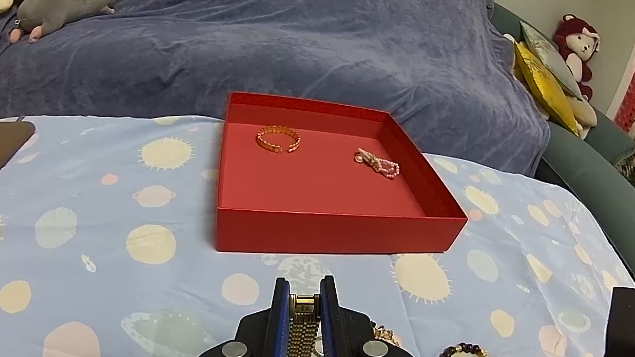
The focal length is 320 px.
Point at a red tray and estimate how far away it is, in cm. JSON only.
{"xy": [309, 199], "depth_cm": 34.2}
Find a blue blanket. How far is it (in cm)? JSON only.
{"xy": [224, 5], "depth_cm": 95.4}
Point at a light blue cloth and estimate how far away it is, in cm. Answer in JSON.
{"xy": [55, 276], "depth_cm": 19.4}
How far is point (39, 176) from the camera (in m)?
0.263
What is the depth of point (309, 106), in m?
0.434
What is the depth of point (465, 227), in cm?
36.9
